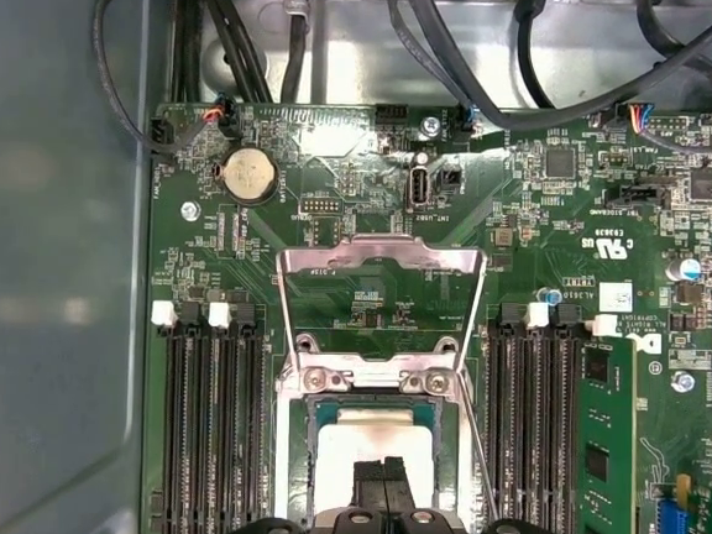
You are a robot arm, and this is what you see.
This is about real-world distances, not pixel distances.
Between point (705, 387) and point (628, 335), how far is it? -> 3.6 cm
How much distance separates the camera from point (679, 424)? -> 18.9 cm
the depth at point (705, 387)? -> 19.0 cm
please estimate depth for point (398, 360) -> 18.4 cm
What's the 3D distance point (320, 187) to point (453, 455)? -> 11.6 cm
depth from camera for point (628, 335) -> 19.2 cm
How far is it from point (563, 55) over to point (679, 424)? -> 15.9 cm
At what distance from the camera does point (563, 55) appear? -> 21.3 cm
